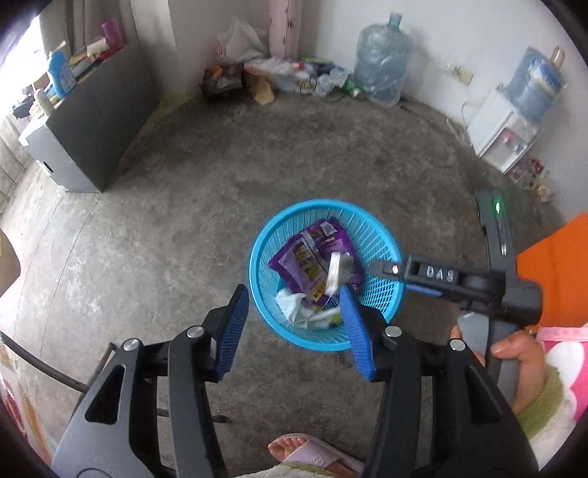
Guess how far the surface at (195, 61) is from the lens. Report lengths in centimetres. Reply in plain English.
The z-distance from the camera to the surface at (195, 61) is 77.4 centimetres.
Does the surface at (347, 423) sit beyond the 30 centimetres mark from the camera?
yes
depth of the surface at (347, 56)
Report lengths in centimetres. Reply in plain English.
The distance from the camera to the surface at (347, 56) is 100.0 centimetres.
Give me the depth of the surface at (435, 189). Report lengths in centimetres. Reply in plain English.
The camera sees the surface at (435, 189) at a depth of 76.3 centimetres.
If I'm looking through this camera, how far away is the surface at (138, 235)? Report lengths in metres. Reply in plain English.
The depth of the surface at (138, 235) is 0.631 metres.
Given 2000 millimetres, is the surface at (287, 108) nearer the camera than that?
yes
